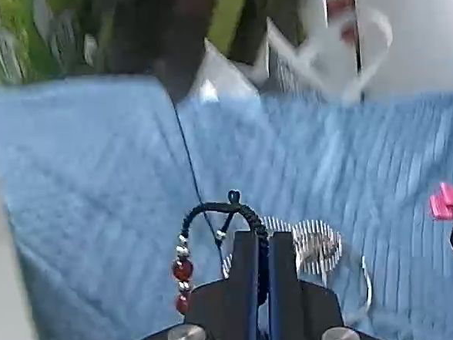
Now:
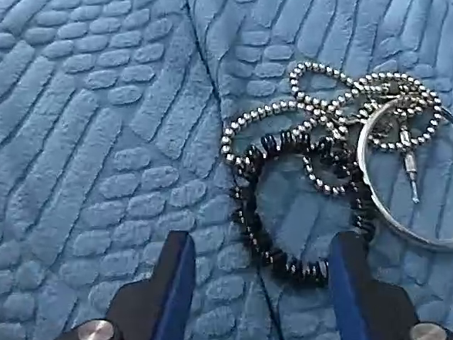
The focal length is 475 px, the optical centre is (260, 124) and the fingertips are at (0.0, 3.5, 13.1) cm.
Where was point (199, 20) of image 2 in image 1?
[202, 196]
